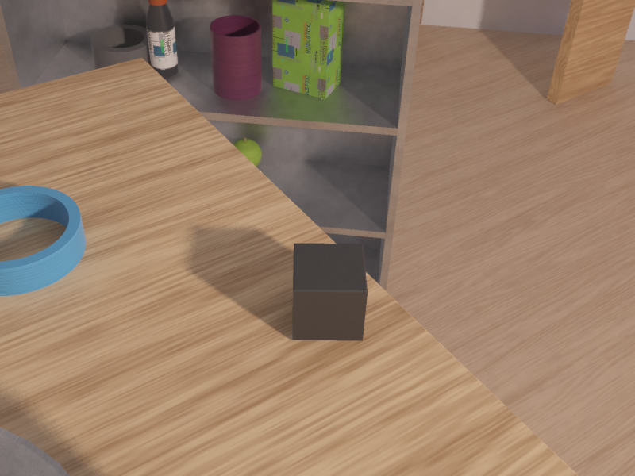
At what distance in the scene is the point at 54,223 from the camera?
57.3 cm

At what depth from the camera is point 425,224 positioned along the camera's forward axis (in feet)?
5.70

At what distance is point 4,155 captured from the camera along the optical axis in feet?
2.09

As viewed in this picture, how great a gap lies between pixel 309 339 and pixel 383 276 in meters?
0.94

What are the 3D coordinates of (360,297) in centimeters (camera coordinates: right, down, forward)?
(2.6, 3.6, 46.7)

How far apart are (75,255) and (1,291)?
2.07 inches

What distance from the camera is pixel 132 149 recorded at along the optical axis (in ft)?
2.14

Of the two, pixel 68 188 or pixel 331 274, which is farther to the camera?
pixel 68 188

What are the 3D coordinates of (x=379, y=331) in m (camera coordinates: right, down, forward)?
(0.041, 0.061, 0.500)

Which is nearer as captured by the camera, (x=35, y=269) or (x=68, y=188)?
(x=35, y=269)

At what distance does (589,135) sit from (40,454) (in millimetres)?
1926

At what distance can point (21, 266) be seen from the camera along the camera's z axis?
0.50m

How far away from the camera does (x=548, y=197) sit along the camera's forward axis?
72.17 inches

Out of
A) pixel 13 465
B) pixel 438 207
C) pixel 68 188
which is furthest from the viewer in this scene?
pixel 438 207

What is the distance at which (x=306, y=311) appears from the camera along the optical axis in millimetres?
474

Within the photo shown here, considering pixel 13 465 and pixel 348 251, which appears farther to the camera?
pixel 348 251

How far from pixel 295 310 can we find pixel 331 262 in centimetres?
3.8

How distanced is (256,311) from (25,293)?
0.16m

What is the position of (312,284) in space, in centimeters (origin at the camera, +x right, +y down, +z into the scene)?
(-0.3, 2.8, 46.7)

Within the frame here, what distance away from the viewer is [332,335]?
0.49 meters

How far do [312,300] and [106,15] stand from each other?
106.2cm

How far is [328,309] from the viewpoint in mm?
473

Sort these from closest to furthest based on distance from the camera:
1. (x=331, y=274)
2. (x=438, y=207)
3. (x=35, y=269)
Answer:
1. (x=331, y=274)
2. (x=35, y=269)
3. (x=438, y=207)
